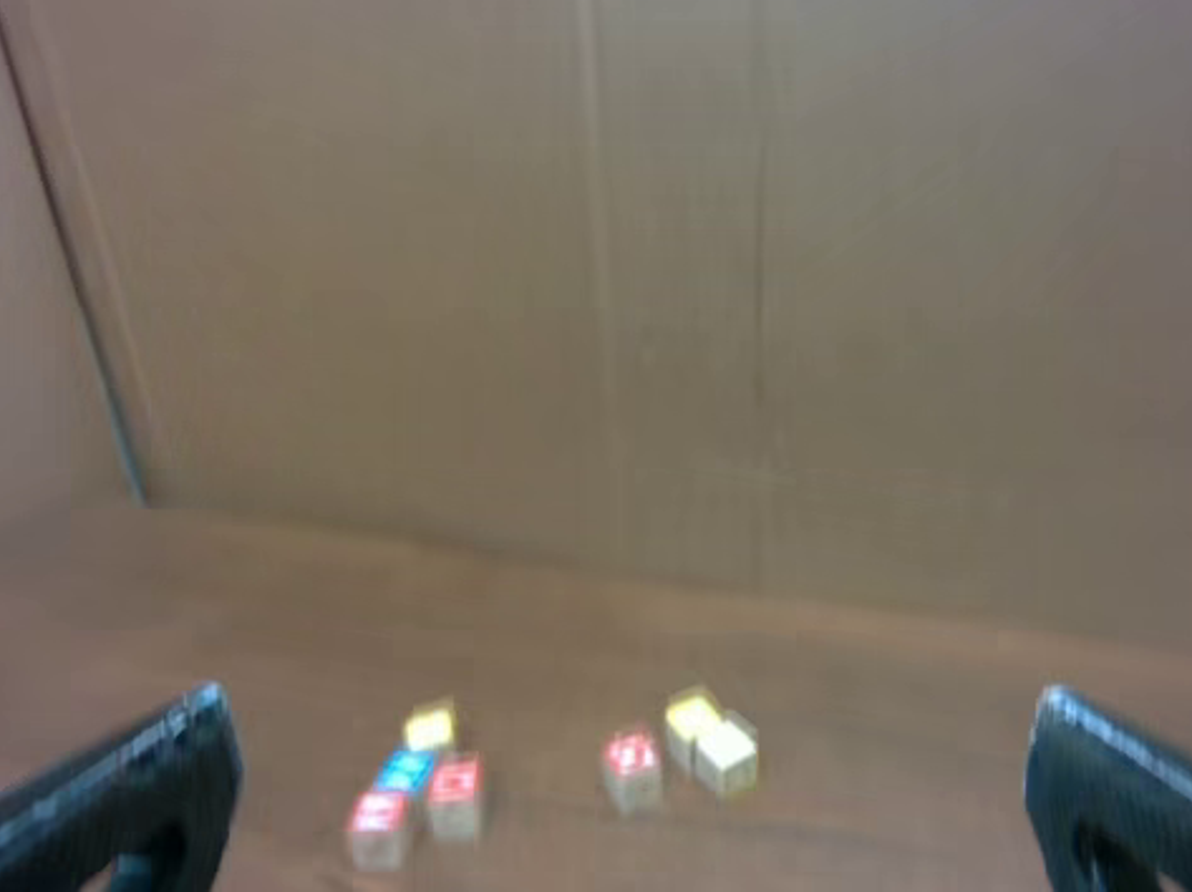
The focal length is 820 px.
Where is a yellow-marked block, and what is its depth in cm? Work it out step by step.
Location: (694, 716)
Endpoints: (670, 754), (707, 691)
Size in pixels = √((707 − 670)² + (754 − 691)²) = 73 px
True size ≈ 5.0 cm
Depth = focal length × true size ÷ size in pixels = 820 × 5.0 ÷ 73 = 56.2 cm
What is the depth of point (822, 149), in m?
0.615
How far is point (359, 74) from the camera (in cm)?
74.2
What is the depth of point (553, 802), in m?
0.538
